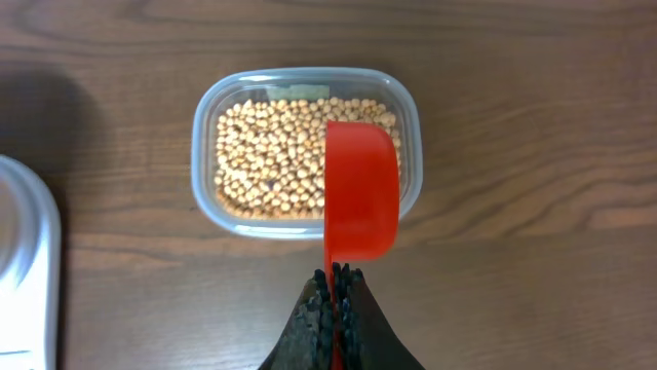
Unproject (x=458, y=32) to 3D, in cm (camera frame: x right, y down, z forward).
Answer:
(13.3, -15.0, 33.1)

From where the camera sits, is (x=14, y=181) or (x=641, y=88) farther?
(x=641, y=88)

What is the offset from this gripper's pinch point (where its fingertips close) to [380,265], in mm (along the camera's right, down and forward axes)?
(48, 37, 196)

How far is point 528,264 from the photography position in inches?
11.63

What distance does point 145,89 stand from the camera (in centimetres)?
31.0

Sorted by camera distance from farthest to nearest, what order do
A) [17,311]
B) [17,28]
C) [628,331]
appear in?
[17,28], [628,331], [17,311]

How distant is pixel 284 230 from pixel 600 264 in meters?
0.287

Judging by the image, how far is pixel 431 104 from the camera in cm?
31.7

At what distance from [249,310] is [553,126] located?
32.9 cm

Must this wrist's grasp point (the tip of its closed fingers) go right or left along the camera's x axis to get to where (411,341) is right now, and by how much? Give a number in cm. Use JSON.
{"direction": "right", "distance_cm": 7.3}

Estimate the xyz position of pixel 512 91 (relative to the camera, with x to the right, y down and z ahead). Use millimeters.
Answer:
(183, -89, 322)

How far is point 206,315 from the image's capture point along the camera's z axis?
28.0 centimetres

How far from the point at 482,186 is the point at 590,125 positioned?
5.02 inches

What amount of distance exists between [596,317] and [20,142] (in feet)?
1.763

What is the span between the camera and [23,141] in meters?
0.299

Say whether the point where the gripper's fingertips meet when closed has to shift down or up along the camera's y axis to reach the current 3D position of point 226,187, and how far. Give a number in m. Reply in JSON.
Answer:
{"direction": "up", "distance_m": 0.032}

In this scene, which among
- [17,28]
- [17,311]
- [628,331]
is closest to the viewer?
[17,311]

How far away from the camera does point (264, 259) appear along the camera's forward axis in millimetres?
289

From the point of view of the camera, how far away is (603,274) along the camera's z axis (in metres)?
0.296

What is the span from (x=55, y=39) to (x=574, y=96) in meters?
0.505

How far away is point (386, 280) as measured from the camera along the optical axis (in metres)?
0.289

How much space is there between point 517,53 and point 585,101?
0.263ft

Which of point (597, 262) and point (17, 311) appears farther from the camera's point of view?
point (597, 262)

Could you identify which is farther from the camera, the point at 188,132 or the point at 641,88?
the point at 641,88

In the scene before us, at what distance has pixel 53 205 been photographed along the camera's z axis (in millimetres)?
279

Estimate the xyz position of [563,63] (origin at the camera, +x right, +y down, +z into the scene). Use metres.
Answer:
(0.238, -0.120, 0.330)

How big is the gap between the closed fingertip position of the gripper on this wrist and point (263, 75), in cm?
18.8
